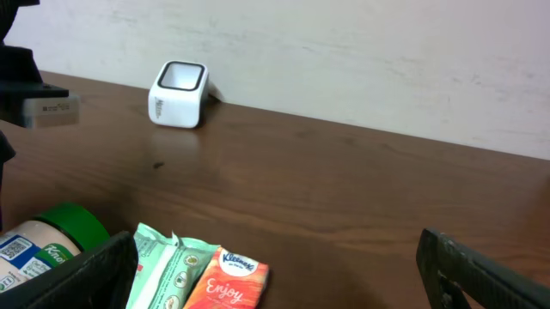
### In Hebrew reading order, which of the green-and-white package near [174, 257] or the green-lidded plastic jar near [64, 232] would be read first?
The green-and-white package.

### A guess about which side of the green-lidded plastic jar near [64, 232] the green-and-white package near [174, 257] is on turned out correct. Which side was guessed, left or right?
Right.

